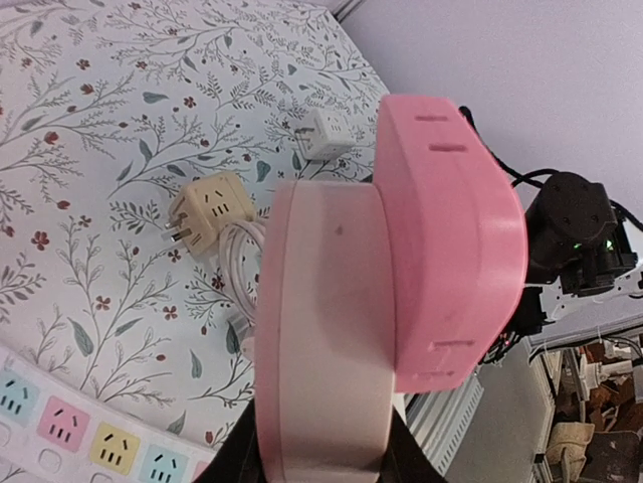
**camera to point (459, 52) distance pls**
634 mm.

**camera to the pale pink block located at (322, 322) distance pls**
62 mm.

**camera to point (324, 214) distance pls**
73 mm.

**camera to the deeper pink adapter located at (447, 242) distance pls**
47 mm.

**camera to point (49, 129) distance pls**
256 mm.

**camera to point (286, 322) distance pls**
62 mm.

